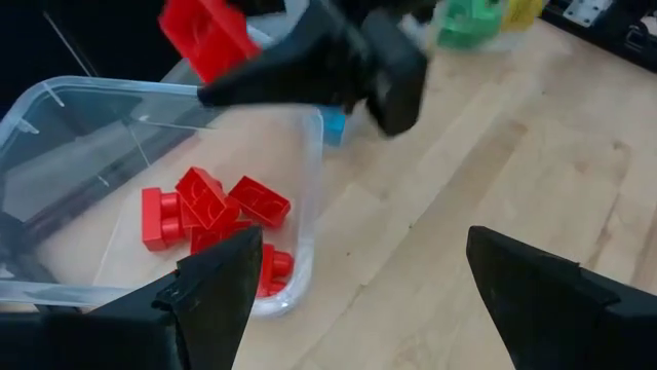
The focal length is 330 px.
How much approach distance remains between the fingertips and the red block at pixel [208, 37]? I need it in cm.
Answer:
10.5
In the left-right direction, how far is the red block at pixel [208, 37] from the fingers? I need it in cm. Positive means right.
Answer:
-7.8
